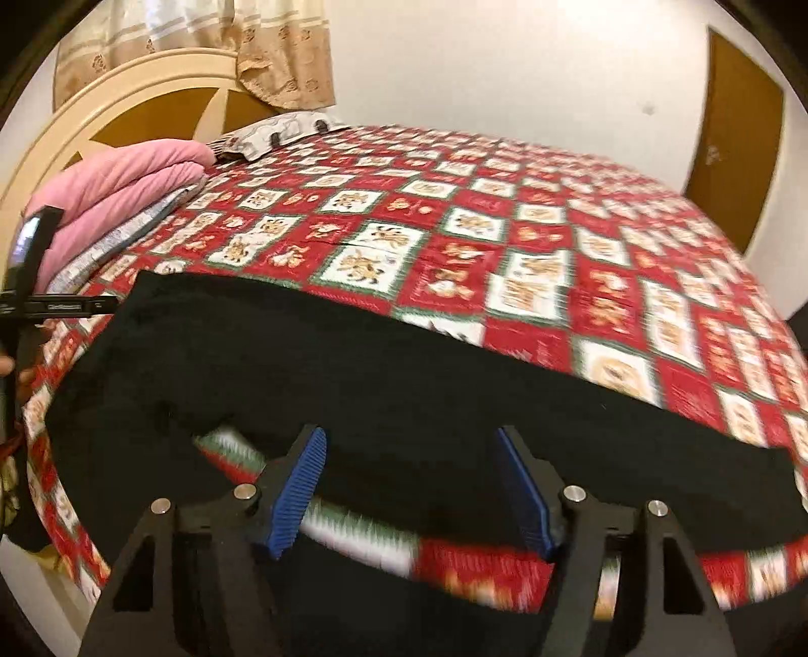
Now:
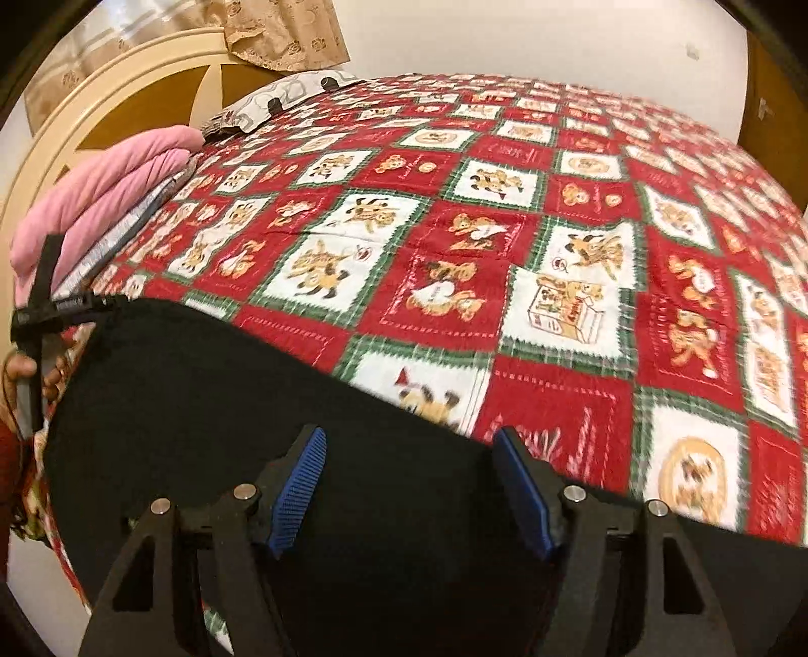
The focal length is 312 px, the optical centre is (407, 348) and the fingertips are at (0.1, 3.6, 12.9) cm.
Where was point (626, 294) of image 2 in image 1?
[561, 289]
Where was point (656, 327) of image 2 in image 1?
[581, 306]
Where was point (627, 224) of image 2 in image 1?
[563, 251]
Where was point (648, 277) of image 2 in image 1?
[576, 281]
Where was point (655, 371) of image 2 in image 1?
[581, 327]
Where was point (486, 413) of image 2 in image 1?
[483, 343]
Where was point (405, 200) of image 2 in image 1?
[413, 231]
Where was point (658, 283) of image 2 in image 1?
[582, 284]
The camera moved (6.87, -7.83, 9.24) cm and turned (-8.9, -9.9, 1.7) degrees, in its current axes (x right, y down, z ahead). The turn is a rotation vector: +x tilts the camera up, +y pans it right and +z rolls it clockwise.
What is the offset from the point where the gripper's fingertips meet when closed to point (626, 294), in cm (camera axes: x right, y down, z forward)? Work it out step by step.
Match in image 1: (561, 289)
Lens distortion: noticeable, but triangulation still works here
With the camera's turn undone = (561, 289) rotated by (8.9, 9.9, -1.7) degrees = (642, 220)
Parallax in y = 220 - 294 = -74 px
Pixels from centre = 220 - 348 = -128 px
Depth = (focal length · move down - pixels from centre · move ahead) / parallax = (312 · (-7.83) - (-128) · 9.24) / (-74) = (-2442.96 - (-1182.72)) / (-74) = -1260.24 / (-74) = 17.0 cm
Right of the camera ≈ 14.9 cm
Down from the camera ≈ -3.6 cm
Offset = (right, down, depth) - fingertips = (14.9, -3.6, 17.0) - (0.1, 3.6, 12.9) = (14.8, -7.2, 4.1) cm
Would closing now pinch that exact spot? no
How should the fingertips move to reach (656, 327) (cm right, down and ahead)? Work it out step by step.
Match in image 1: (581, 306)
Lens distortion: too large to triangulate
Depth ≈ 14.8 cm
Right of the camera ≈ 15.6 cm
Down from the camera ≈ -1.3 cm
Offset = (right, down, depth) - fingertips = (15.6, -1.3, 14.8) - (0.1, 3.6, 12.9) = (15.5, -4.9, 1.9) cm
Would closing now pinch that exact spot? no
